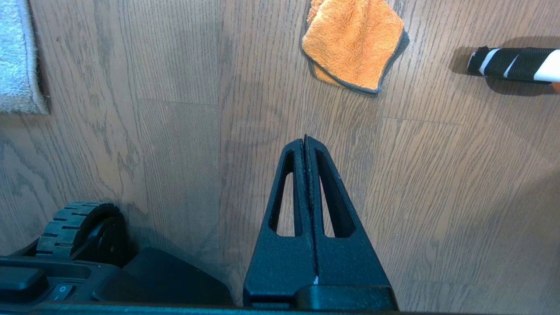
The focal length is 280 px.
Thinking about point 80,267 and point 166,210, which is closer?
point 80,267

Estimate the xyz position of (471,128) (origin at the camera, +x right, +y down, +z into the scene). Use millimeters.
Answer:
(306, -49, 439)

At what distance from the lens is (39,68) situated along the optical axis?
1.405ft

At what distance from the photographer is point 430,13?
1.254 ft

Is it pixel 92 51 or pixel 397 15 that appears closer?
pixel 397 15

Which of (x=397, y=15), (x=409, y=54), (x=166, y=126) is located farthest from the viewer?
(x=166, y=126)

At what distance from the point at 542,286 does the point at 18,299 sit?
33.69 inches

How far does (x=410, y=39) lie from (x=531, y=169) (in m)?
0.31

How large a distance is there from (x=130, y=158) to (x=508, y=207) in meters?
0.67

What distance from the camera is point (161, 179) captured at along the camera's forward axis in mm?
488

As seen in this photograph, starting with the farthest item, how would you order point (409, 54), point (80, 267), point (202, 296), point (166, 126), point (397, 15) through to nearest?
1. point (202, 296)
2. point (166, 126)
3. point (409, 54)
4. point (397, 15)
5. point (80, 267)

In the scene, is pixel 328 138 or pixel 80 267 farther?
pixel 328 138

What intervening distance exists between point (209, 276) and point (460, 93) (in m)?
0.55

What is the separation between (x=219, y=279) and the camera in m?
0.56

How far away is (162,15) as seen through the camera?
39.5cm

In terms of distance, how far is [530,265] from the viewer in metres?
0.54

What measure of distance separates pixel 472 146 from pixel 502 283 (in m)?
0.32

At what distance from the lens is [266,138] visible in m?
0.45

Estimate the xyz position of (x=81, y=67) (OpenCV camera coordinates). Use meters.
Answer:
(-0.302, -0.140, 0.426)

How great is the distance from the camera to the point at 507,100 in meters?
0.42

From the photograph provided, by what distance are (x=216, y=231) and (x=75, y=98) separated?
321mm

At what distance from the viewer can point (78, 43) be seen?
0.41 m

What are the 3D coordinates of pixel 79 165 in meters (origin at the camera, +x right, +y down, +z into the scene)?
(-0.349, 0.011, 0.487)
